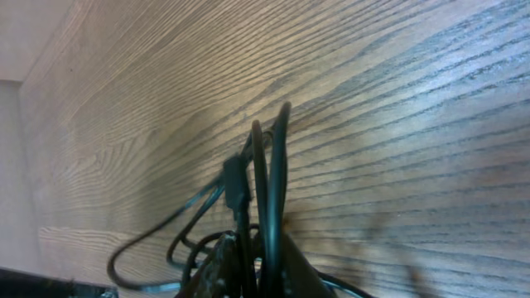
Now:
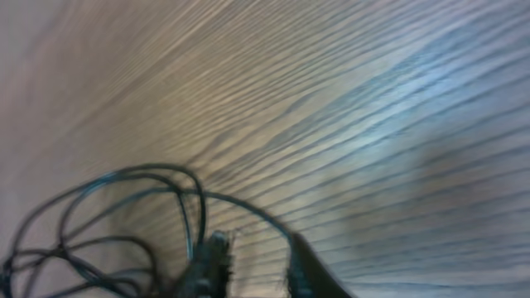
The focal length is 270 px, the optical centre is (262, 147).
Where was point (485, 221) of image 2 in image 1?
out of view
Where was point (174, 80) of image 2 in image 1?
[229, 19]
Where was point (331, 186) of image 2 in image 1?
[405, 143]
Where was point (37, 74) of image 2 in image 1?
[90, 15]
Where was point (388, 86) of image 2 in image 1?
[506, 20]
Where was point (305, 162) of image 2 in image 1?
[375, 114]
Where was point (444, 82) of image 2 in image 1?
out of view
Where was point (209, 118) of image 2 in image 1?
[265, 62]
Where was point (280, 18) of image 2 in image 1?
out of view
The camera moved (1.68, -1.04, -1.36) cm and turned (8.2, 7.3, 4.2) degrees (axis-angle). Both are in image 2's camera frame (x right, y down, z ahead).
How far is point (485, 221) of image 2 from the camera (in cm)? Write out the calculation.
Same point in image 1: out of view, so can't triangulate
Depth ≈ 13.1 cm
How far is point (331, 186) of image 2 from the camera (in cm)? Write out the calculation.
Same point in image 1: (405, 143)
Lens distortion: small
With the camera's turn undone = (405, 143) rotated by (-8.2, -7.3, -4.2) degrees = (365, 172)
Disparity in x = 365 - 331 = 34 px
Pixels from centre = 365 - 262 = 103 px
Depth = (focal length × move right - pixels from centre × move ahead) / disparity = (270 × 1.68 - 103 × (-1.36)) / 34 = (453.6 - (-140.08)) / 34 = 593.68 / 34 = 17.5 cm
